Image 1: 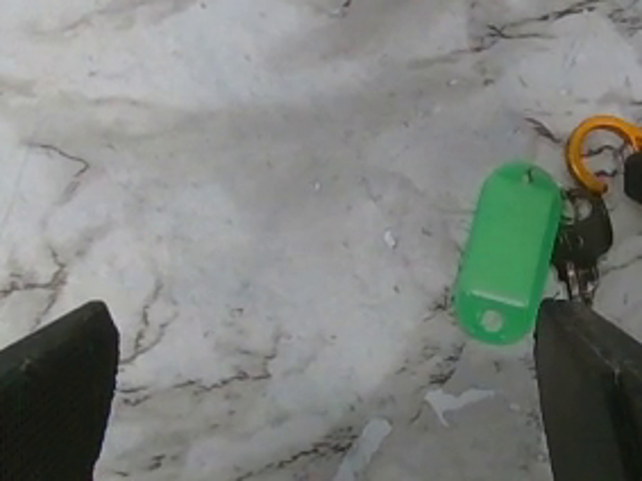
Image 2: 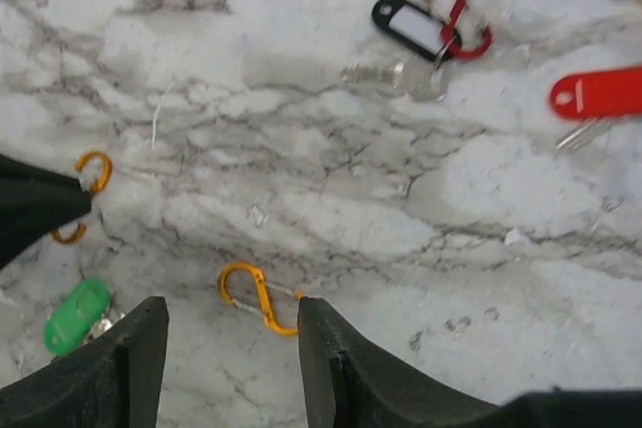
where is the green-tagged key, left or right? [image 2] Left.
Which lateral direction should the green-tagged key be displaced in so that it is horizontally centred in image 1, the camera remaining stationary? Left.
